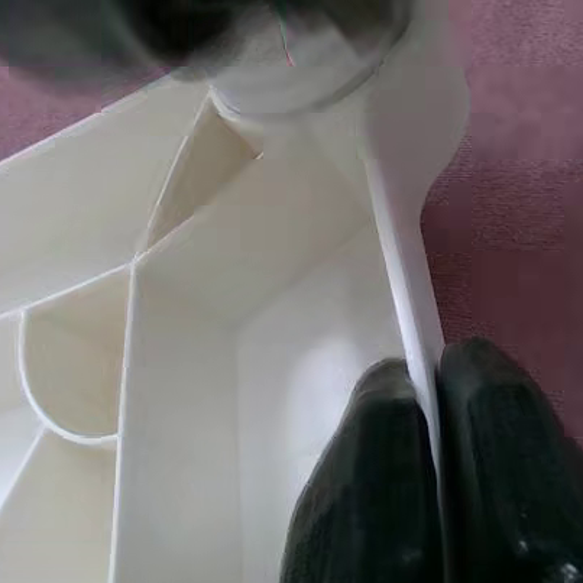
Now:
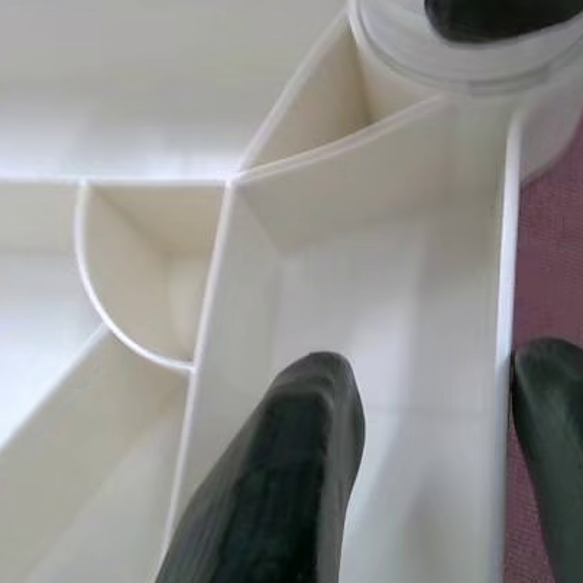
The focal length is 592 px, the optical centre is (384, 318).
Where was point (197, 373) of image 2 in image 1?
moved
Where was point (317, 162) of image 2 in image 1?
moved
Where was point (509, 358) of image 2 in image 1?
on the gripper
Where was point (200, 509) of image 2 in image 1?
on the gripper
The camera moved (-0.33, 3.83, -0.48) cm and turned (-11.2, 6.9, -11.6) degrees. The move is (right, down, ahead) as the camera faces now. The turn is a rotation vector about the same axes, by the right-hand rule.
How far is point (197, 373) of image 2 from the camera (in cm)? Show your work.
Match in image 1: it moved, so can't triangulate
Depth ≈ 13.7 cm
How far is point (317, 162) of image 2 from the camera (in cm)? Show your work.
Match in image 1: it moved, so can't triangulate
Depth ≈ 14.9 cm
